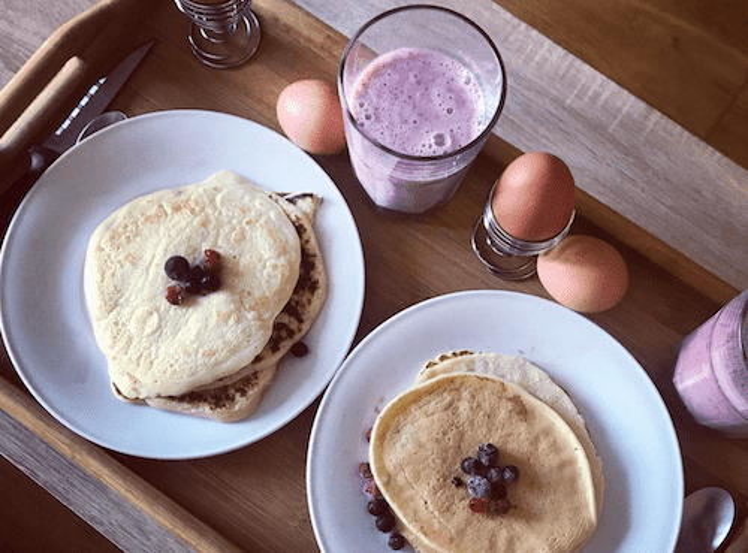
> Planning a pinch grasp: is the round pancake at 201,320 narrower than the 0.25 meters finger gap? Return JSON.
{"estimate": true}
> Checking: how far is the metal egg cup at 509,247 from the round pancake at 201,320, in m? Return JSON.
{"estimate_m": 0.180}
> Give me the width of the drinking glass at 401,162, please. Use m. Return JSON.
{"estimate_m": 0.089}
